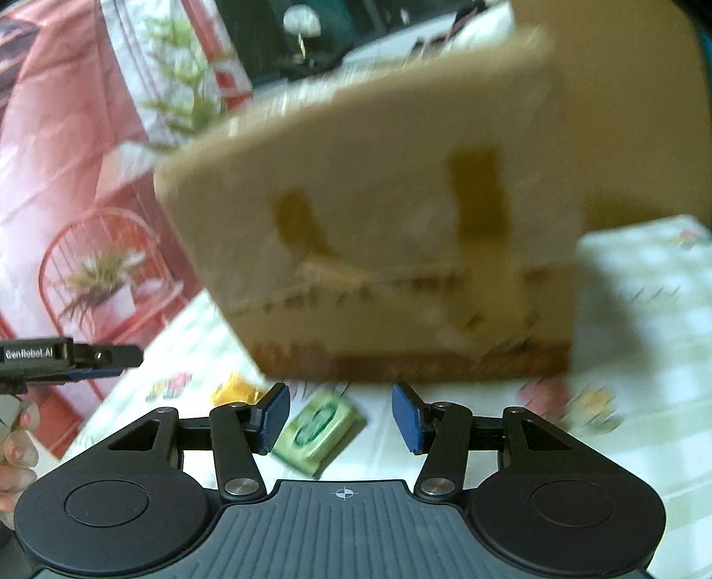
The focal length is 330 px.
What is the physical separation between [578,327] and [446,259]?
0.548 feet

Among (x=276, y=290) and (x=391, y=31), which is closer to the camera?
(x=276, y=290)

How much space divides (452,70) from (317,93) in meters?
0.08

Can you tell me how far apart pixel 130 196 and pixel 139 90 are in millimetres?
344

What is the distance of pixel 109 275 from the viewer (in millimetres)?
789

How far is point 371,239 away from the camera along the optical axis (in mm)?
212

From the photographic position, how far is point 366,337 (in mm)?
270

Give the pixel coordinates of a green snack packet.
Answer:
[318,429]

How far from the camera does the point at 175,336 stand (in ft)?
1.67

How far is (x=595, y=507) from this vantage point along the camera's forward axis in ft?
0.13

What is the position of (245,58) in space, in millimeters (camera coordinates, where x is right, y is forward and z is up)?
(-523, 1357, 1361)

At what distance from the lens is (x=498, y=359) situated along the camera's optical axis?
0.24m

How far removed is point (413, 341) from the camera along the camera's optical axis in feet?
0.84

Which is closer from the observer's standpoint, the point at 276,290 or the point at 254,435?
the point at 254,435

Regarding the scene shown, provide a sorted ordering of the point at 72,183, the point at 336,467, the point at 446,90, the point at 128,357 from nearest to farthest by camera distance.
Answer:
the point at 446,90 → the point at 128,357 → the point at 336,467 → the point at 72,183

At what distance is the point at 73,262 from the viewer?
69.8cm

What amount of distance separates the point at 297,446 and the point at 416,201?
0.20 metres

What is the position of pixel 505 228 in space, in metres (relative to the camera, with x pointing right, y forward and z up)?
(0.099, 0.179, 0.049)
